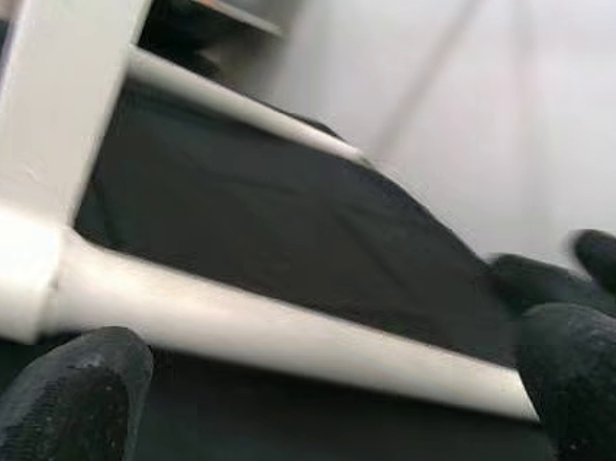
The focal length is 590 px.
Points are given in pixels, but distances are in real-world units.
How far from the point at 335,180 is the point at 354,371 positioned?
0.502m

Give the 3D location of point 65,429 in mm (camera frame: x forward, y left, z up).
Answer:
(68, 29, -24)

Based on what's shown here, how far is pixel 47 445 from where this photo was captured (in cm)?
6.4

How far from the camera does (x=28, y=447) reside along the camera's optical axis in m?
0.063

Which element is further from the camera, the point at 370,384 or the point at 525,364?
the point at 370,384

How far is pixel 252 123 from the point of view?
80.7cm

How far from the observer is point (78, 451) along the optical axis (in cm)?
6.9

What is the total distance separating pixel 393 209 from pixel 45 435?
30.09 inches

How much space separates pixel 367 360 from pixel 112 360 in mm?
263

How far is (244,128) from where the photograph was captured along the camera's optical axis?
81.8cm

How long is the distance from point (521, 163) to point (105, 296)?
0.672m

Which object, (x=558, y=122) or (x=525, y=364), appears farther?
(x=558, y=122)

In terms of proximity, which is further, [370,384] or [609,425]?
[370,384]

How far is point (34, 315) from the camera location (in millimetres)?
249

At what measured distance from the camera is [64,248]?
0.264m

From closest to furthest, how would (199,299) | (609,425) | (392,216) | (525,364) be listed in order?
(609,425)
(525,364)
(199,299)
(392,216)

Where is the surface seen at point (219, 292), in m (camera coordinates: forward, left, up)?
(0.302, 0.046, -0.032)

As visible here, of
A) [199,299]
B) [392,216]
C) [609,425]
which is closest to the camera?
[609,425]

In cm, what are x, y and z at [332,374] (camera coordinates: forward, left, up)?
(32.9, -1.3, -8.2)

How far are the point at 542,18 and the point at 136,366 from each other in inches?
34.52

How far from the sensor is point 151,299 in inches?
10.96

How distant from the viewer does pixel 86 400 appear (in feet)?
0.244
